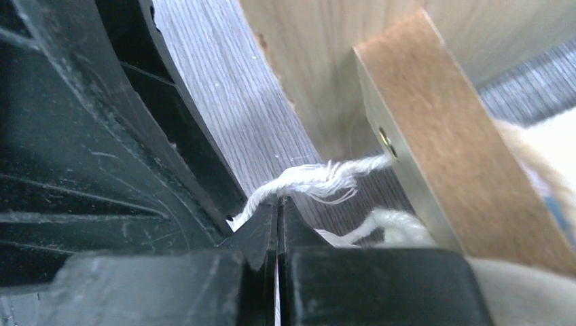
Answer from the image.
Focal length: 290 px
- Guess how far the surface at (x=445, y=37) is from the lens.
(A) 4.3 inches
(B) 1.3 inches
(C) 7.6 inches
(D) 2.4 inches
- (D)
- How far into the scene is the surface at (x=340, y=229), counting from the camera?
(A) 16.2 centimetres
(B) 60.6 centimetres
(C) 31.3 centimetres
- (A)
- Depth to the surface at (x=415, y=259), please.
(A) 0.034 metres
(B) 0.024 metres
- (A)
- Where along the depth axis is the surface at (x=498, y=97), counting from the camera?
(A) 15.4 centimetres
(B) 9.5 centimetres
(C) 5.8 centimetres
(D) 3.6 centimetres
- (A)
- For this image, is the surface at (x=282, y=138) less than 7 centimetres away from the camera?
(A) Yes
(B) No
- (B)
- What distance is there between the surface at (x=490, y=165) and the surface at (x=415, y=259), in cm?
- 2.0 centimetres
